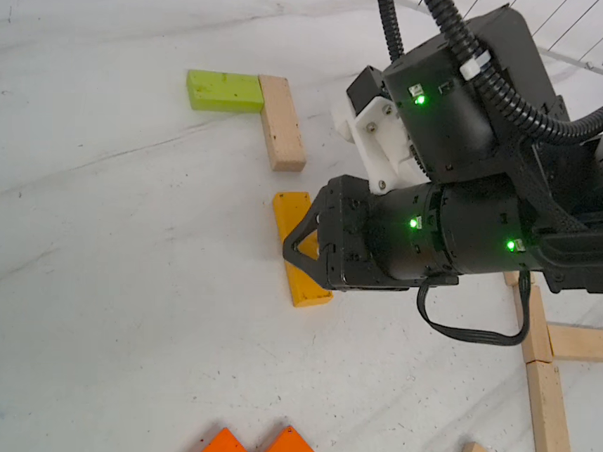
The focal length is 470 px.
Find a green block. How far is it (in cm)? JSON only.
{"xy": [221, 91], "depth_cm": 40.4}
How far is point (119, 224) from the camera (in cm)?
33.4
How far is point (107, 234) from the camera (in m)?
0.327
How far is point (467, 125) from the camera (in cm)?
21.8
